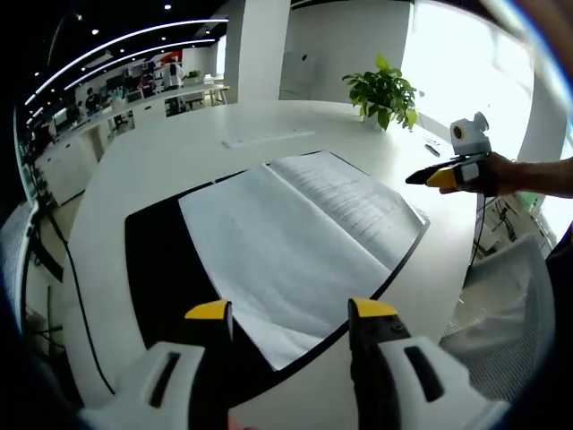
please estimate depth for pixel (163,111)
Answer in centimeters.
154.9
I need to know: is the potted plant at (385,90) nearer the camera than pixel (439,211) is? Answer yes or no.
no
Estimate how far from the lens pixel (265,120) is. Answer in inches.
25.3
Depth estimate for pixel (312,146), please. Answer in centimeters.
49.2
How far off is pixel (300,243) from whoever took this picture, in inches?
9.5
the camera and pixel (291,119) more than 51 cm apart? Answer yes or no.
yes
